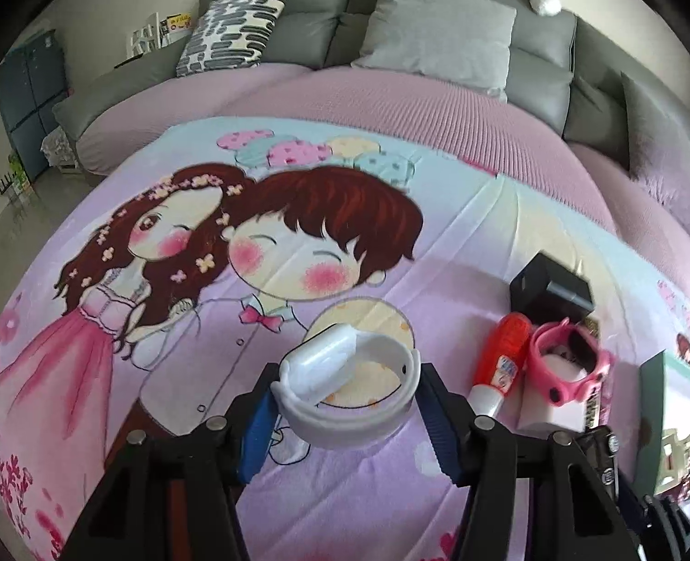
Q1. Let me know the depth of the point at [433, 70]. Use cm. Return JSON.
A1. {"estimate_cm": 53.2}

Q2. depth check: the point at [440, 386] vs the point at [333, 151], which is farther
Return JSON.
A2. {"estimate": "point at [333, 151]"}

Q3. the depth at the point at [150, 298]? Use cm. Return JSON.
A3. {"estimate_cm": 15.8}

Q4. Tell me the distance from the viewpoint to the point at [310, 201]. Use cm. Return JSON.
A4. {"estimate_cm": 21.3}

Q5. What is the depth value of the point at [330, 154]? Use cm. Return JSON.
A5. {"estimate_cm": 26.3}

